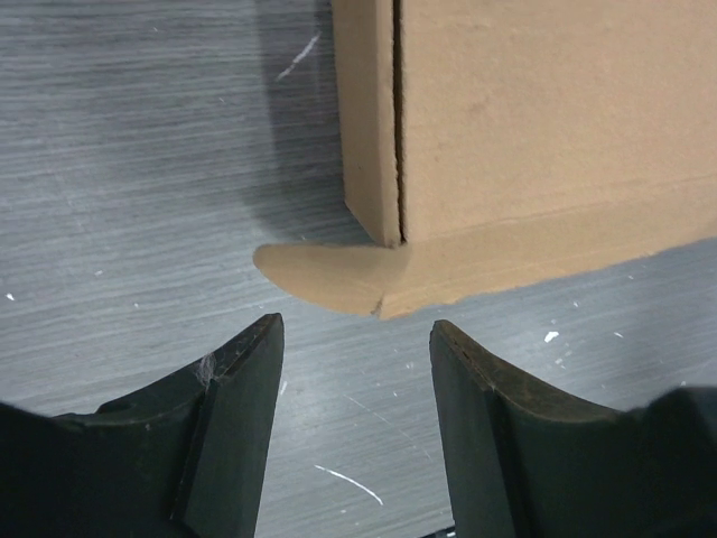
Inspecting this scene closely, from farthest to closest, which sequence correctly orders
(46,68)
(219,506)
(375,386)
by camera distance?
(375,386) → (46,68) → (219,506)

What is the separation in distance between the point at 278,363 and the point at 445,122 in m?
0.094

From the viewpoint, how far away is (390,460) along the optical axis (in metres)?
0.314

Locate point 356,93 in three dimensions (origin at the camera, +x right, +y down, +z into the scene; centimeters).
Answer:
(-0.1, -6.4, 15.7)

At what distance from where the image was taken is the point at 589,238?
193 mm

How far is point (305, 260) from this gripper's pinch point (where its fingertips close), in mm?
31

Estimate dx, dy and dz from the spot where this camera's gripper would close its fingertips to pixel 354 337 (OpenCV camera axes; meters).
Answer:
(0.000, 0.021, 0.104)

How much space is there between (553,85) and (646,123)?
48mm

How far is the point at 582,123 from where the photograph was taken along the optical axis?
0.156 m

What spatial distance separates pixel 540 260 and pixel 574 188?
39 mm

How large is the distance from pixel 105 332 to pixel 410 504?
265 millimetres

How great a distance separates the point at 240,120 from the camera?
18.3 cm

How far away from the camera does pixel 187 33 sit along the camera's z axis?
6.42 inches

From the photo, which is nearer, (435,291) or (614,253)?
(435,291)

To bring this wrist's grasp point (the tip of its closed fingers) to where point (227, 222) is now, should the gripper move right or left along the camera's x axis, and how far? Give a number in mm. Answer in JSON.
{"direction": "left", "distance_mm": 58}

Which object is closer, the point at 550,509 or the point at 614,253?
the point at 550,509

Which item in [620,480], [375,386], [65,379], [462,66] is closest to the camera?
[620,480]

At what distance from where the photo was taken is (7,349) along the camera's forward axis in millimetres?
197

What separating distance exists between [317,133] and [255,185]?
0.036 meters

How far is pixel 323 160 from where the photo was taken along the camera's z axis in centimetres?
20.0

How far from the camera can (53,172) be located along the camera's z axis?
17.1 centimetres

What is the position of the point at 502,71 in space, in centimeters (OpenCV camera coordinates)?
(4.6, -6.4, 13.9)

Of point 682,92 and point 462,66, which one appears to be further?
point 682,92

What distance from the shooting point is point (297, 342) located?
243mm

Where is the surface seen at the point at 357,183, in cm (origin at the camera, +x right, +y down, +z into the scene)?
(0.0, -3.6, 17.8)

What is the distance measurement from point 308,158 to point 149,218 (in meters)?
0.074

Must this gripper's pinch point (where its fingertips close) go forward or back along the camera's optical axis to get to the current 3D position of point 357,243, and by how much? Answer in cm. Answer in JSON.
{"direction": "forward", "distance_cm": 7.6}
